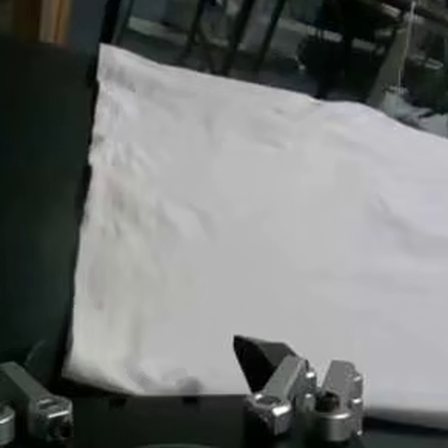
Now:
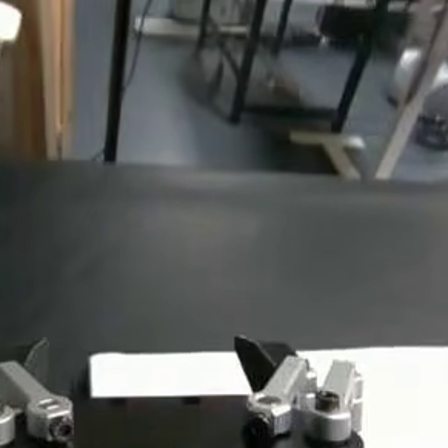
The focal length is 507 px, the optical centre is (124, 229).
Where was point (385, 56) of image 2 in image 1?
[357, 92]
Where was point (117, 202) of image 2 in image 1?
[88, 72]
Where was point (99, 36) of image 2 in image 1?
[92, 27]
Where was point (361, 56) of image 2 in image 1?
[327, 78]
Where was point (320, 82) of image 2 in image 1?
hidden
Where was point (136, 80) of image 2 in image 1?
hidden
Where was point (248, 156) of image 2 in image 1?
hidden
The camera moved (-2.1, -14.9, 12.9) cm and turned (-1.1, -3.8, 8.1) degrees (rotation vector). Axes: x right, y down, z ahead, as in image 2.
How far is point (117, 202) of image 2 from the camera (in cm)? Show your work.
Match in image 1: (88, 72)
Lens distortion: small
With the camera's turn undone = (88, 72) rotated by (1.1, 3.8, -8.1) degrees = (99, 66)
Disparity in y = 66 - 202 = -136 px
Pixels from centre = 66 - 229 = -163 px
Depth = (focal length * move down - pixels from centre * move ahead) / disparity = (507 * (-14.9) - (-163) * 12.9) / (-136) = (-7554.3 - (-2102.7)) / (-136) = -5451.6 / (-136) = 40.1 cm
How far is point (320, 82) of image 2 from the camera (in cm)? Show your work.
Match in image 1: hidden, so can't triangulate
Depth: about 289.3 cm
